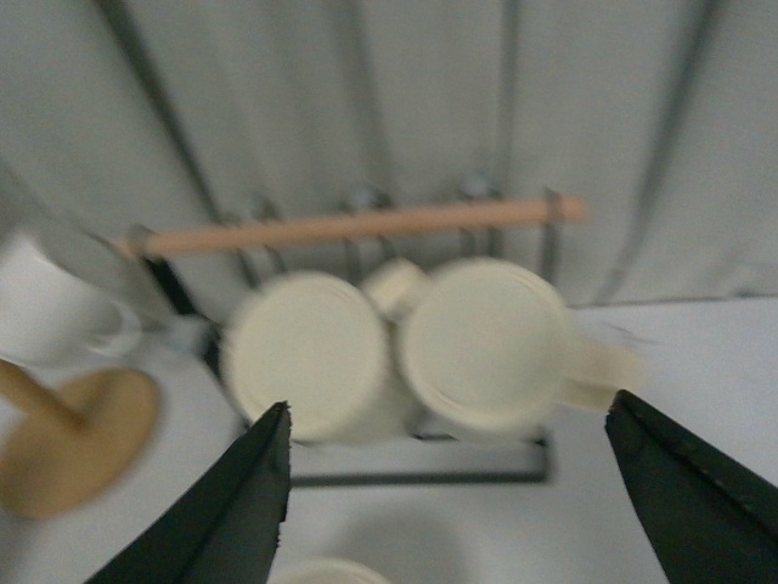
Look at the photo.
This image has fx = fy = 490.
Query: Determine whether the cup at (55, 315) is within 20in of the end-effector fingertips. Reply YES or NO.
Result: YES
